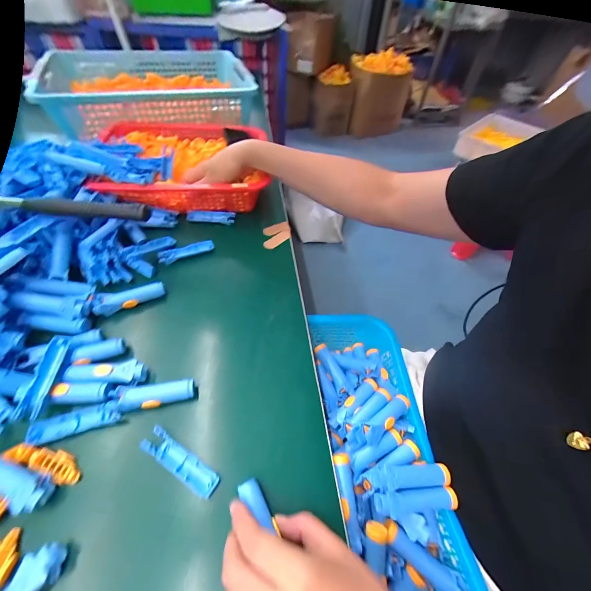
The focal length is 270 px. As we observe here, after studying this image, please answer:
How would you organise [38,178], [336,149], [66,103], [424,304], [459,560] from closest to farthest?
1. [459,560]
2. [38,178]
3. [66,103]
4. [424,304]
5. [336,149]

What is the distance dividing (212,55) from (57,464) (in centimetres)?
80.9

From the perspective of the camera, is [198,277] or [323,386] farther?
[198,277]

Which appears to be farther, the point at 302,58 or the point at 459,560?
the point at 302,58

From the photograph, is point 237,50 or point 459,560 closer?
point 459,560

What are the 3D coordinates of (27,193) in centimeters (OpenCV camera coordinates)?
(-32.9, -12.5, 32.6)

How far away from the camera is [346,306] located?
1.374m

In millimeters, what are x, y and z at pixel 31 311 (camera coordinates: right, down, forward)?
(-290, 17, 293)

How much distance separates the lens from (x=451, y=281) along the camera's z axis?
1.292 m

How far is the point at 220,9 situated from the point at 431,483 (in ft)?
4.296

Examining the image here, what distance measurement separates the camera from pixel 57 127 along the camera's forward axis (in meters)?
0.463

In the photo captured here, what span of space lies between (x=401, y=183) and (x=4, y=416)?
0.492 metres

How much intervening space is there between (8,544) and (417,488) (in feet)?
1.133

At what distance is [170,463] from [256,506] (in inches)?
3.39

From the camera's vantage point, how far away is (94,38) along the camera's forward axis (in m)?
0.844

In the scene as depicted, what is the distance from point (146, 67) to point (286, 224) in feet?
1.729

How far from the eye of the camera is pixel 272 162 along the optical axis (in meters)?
0.383

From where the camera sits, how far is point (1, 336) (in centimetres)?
26.9

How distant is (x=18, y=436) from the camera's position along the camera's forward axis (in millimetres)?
258

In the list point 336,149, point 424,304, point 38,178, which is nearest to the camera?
point 38,178

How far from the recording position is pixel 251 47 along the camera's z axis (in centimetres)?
96.0

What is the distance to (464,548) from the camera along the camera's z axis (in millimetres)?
264

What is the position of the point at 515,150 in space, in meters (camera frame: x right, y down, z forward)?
(0.193, -0.127, 0.234)
